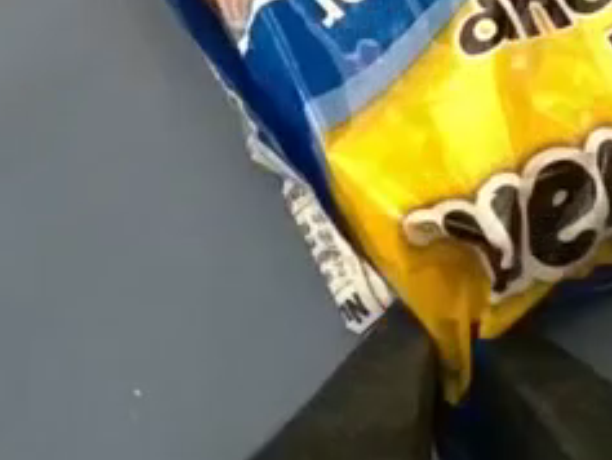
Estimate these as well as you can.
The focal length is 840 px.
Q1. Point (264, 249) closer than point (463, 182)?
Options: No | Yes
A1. No

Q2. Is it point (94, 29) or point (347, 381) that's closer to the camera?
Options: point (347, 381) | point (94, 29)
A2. point (347, 381)

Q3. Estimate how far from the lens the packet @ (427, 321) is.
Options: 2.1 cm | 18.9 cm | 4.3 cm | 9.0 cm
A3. 9.0 cm

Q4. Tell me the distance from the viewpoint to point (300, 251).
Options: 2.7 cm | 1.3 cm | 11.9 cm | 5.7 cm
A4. 11.9 cm

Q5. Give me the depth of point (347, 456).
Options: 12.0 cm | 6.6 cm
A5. 6.6 cm

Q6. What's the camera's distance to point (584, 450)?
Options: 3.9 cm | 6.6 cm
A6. 6.6 cm

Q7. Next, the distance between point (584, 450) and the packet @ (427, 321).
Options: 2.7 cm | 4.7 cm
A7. 2.7 cm

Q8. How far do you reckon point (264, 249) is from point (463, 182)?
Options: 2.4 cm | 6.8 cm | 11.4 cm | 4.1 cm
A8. 4.1 cm

